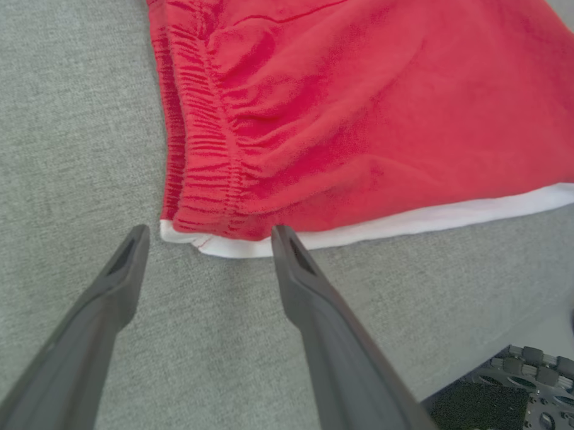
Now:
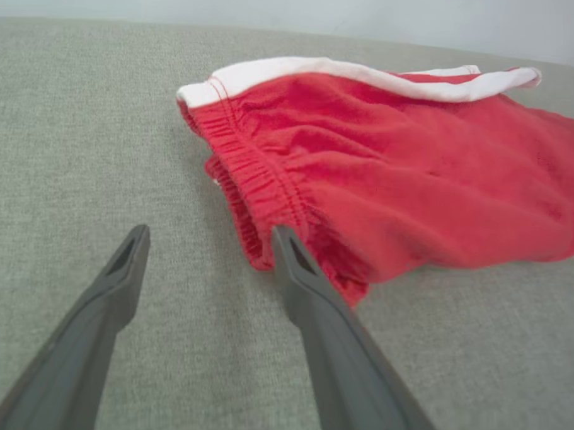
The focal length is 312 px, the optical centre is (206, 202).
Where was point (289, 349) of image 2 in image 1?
[134, 23]
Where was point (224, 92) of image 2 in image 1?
out of view
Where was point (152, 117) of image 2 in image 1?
out of view
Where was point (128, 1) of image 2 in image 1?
out of view
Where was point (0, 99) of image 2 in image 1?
out of view
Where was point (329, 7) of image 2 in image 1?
out of view
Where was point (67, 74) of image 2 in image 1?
out of view
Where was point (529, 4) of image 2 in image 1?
out of view
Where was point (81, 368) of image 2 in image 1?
on the gripper
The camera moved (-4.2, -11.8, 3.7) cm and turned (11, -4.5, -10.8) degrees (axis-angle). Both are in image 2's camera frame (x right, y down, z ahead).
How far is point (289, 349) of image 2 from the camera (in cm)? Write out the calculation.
In image 1: (134, 23)
Lens distortion: small
Corrected for the turn = (134, 23) rotated by (-11, 4.5, 10.8) degrees = (190, 90)
Disparity in y = 90 - 349 = -259 px
Pixels from centre = 90 - 202 = -112 px
Depth = (focal length * move down - pixels from centre * move ahead) / disparity = (312 * (-11.8) - (-112) * 3.7) / (-259) = (-3681.6 - (-414.4)) / (-259) = -3267.2 / (-259) = 12.6 cm
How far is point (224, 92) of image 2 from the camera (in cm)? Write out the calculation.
In image 1: out of view, so can't triangulate
Depth ≈ 12.9 cm
